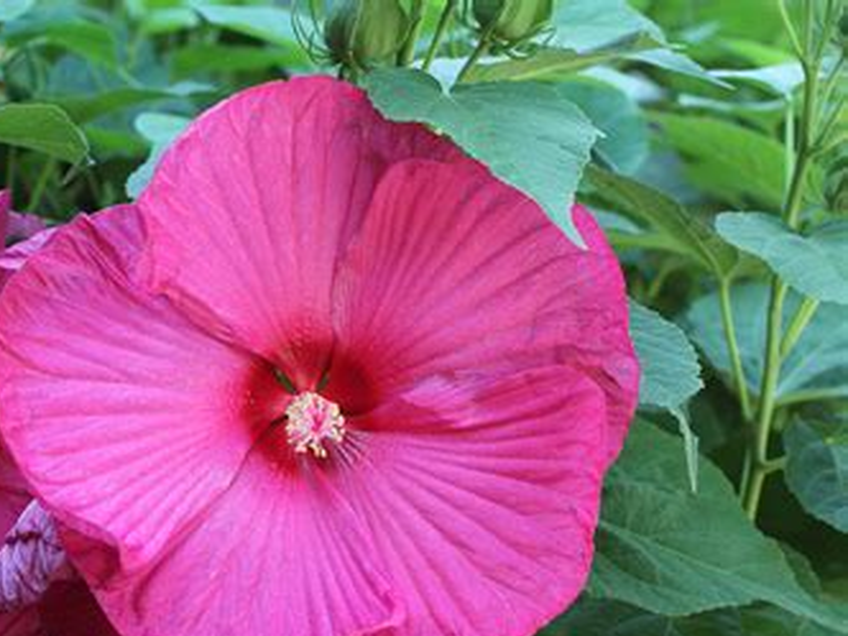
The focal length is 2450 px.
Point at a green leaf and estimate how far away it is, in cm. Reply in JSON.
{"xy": [499, 131], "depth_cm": 76.0}
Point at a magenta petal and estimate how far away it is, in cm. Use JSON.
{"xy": [118, 392], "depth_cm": 74.4}
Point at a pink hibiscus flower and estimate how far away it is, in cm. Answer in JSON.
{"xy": [318, 399], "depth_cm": 79.2}
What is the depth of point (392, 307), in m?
0.779
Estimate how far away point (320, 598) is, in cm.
74.3
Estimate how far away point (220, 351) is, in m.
0.771
